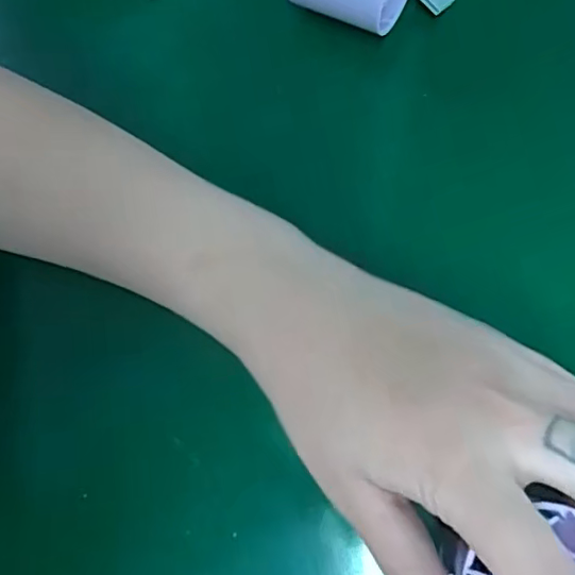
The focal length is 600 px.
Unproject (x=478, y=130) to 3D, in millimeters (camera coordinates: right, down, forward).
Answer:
(210, -176, 649)

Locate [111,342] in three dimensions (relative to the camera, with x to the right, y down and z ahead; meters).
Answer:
(-0.079, 0.022, 0.277)

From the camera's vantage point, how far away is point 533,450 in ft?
0.626

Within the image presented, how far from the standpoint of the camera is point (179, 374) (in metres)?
0.270

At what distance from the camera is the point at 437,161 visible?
689mm

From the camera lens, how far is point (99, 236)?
0.237m

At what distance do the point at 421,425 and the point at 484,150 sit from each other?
53.0 centimetres

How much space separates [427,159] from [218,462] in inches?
20.29

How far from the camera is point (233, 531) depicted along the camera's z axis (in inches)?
10.31

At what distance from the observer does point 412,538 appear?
213 mm

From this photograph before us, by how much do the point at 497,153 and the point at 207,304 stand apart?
0.526m

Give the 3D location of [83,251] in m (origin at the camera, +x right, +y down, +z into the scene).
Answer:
(-0.086, -0.017, 0.253)

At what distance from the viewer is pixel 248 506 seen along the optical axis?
26.3cm

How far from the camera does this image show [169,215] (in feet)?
0.786

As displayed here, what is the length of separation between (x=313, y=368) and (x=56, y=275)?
12.9 cm

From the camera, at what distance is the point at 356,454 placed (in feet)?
0.676
